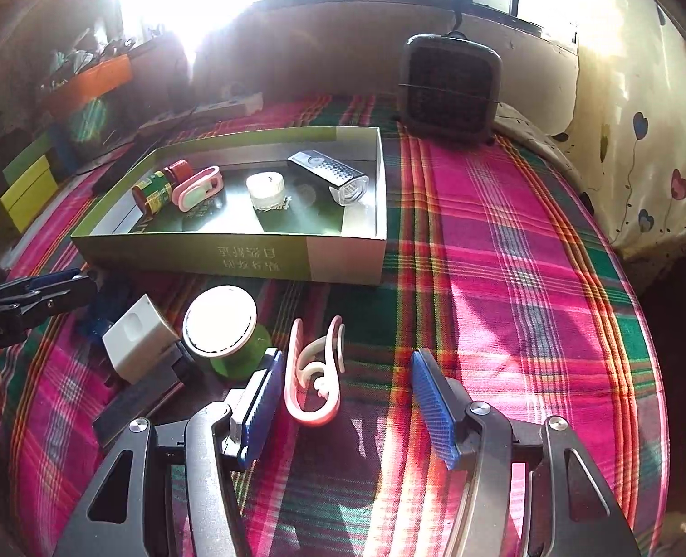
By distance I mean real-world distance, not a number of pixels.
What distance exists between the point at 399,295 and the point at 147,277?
16.5 centimetres

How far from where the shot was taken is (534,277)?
0.503ft

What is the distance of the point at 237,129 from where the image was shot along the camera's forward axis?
326 millimetres

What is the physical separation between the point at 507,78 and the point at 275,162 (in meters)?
0.43

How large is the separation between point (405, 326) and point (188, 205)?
0.19 metres

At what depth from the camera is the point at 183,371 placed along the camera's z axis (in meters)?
0.11

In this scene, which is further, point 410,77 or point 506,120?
point 506,120

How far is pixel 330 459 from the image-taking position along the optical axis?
3.79 inches

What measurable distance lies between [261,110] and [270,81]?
0.10m

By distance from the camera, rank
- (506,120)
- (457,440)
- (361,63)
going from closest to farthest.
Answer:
1. (457,440)
2. (506,120)
3. (361,63)

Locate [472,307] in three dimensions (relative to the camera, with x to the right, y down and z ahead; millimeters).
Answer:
(71, 16, 141)

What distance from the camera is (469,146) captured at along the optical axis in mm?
285

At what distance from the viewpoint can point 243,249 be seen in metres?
0.14

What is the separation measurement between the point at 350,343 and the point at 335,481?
0.07 metres

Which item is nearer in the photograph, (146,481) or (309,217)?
(146,481)

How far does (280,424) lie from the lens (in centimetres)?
10.6

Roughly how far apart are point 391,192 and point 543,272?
129mm

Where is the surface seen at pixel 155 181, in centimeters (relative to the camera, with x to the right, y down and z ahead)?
(-15.8, -8.3, 18.7)

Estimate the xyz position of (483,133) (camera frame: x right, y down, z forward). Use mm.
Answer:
(162, -169, 262)

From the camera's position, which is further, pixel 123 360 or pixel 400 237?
pixel 400 237

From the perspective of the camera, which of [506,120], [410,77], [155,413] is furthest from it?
[506,120]

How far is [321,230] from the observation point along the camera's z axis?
0.587 feet

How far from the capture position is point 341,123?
32.2 cm
